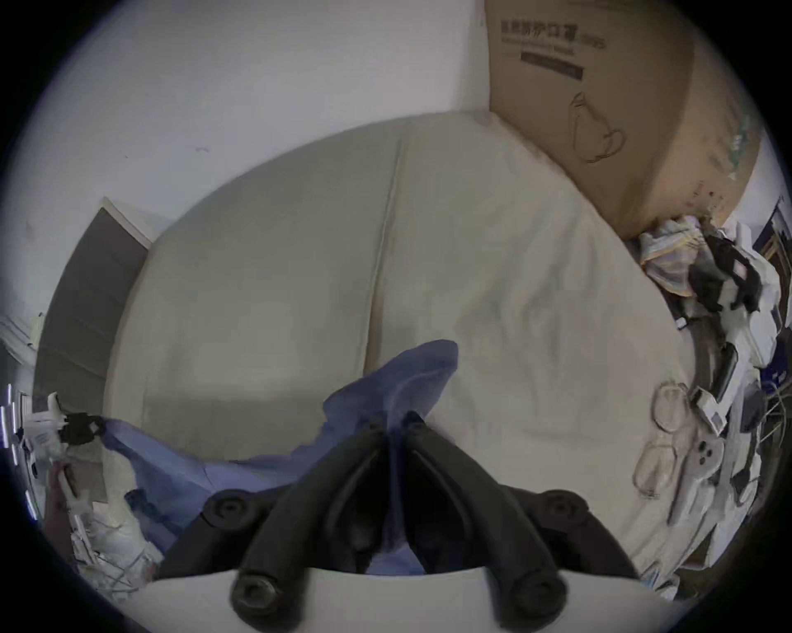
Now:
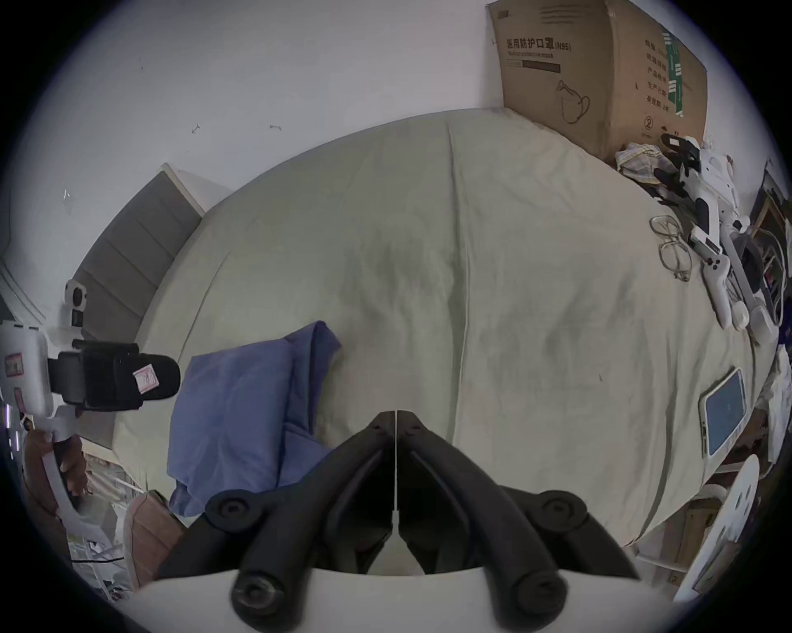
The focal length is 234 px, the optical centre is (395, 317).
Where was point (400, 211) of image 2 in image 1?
[284, 390]
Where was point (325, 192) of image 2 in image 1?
[223, 294]
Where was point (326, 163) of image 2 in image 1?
[242, 218]
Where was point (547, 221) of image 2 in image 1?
[482, 454]
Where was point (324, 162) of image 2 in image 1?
[240, 214]
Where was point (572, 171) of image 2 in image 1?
[573, 287]
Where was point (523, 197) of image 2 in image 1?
[463, 389]
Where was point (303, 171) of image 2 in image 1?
[220, 226]
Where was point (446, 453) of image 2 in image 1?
on the gripper
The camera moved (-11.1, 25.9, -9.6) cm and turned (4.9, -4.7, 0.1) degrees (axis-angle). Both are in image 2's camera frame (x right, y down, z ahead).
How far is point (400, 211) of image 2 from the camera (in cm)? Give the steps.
In image 1: (284, 390)
Lens distortion: too large to triangulate
Depth ≈ 32.8 cm
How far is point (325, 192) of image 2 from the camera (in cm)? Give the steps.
In image 1: (223, 294)
Lens distortion: too large to triangulate
Depth ≈ 44.1 cm
